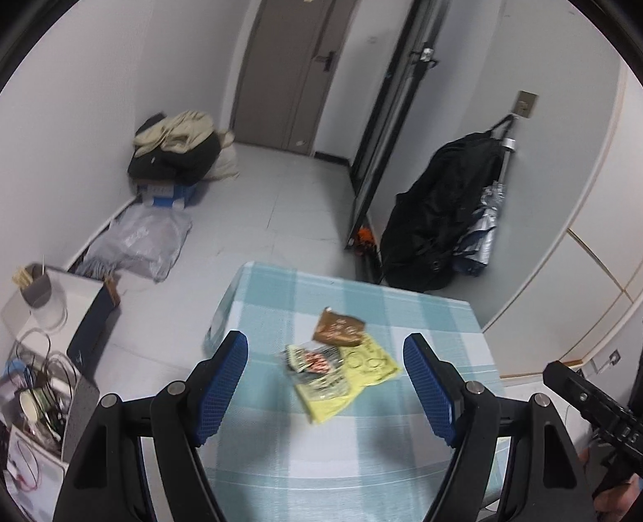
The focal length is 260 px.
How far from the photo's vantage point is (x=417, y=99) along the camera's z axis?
93.8cm

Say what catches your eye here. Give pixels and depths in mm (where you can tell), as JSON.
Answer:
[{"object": "checked table", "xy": [365, 454], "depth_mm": 208}, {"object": "wall hook", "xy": [524, 104]}, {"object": "pale tiled floor", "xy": [242, 210], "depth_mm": 1254}, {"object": "teal-and-white checked cloth tabletop", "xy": [427, 321], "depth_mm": 385}, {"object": "grey-brown entrance door", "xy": [291, 68], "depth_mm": 1752}]

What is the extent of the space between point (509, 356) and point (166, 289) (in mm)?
1147

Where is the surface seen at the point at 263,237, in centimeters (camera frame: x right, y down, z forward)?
(-26.2, -10.6, 113.0)

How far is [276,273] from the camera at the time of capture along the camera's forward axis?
1.235 ft

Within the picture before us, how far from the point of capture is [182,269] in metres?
0.848

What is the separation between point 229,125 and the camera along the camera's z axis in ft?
6.671

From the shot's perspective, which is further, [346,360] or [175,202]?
[175,202]

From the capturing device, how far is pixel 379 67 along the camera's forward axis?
5.583 feet

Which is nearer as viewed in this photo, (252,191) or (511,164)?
(511,164)

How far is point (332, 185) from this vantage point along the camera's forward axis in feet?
6.009

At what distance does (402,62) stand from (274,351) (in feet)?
6.411

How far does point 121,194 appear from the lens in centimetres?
85.6

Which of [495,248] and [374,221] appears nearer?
[495,248]

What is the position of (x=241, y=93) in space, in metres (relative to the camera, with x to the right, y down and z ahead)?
(-0.718, -1.529, 1.869)

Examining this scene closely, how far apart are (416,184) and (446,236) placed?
0.192 m

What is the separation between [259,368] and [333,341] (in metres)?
0.097

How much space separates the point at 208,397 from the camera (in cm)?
6.7
